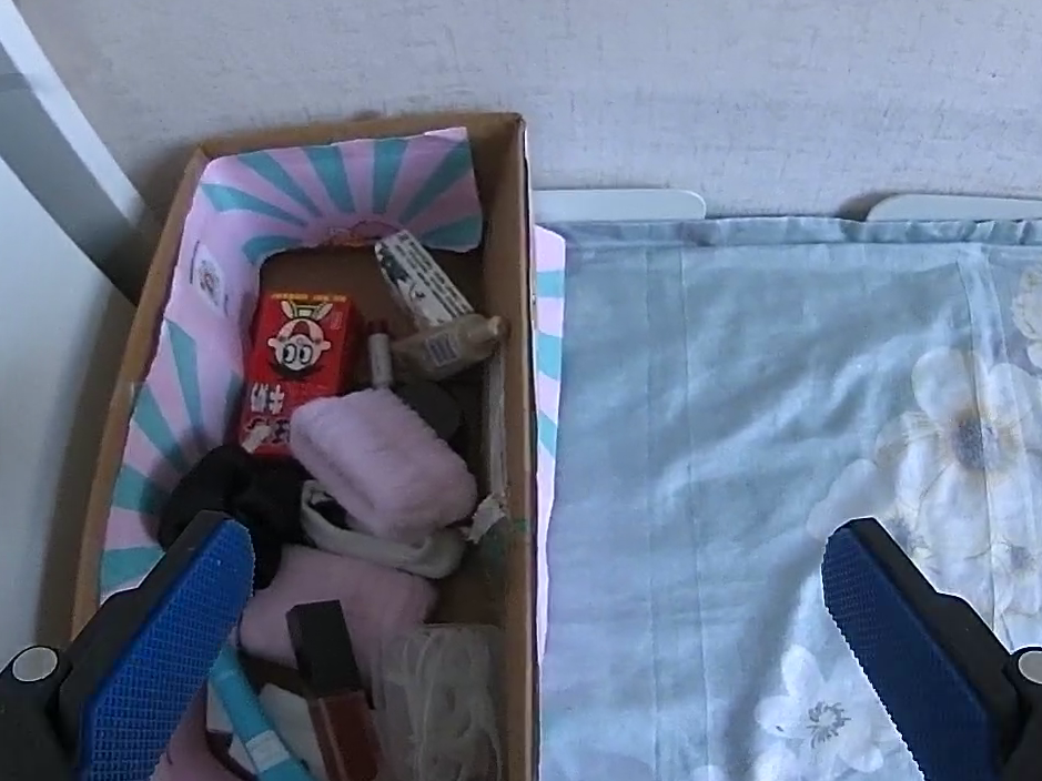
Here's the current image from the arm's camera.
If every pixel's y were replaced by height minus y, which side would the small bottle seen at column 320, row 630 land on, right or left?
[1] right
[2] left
2
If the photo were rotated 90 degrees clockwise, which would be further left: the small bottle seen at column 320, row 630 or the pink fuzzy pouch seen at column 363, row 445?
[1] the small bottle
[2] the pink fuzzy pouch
1
